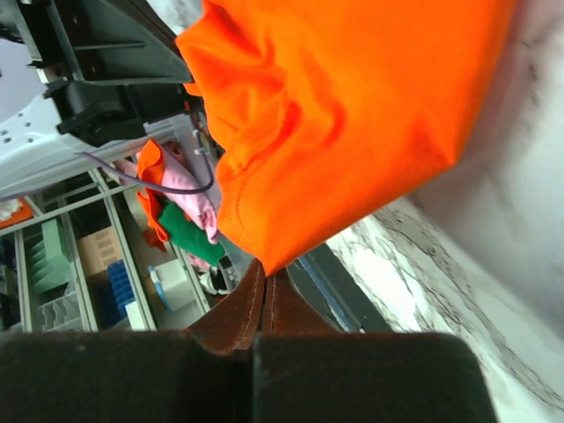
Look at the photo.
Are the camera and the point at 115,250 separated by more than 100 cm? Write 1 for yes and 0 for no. 1
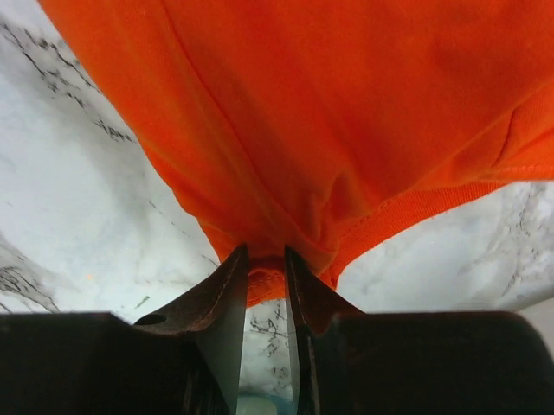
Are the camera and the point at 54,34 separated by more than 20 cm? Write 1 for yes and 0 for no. 0
